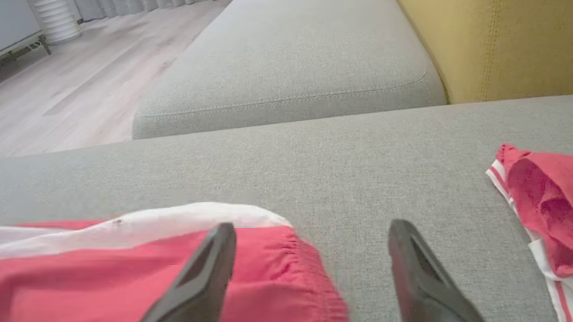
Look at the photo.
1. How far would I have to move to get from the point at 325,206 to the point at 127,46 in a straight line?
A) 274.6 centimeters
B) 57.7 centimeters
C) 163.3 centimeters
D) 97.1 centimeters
A
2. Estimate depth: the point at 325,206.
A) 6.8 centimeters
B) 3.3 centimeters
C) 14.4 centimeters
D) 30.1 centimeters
D
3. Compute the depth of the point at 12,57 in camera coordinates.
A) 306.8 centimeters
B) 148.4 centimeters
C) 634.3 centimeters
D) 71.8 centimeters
A
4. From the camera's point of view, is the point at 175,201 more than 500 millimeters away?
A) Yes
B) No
B
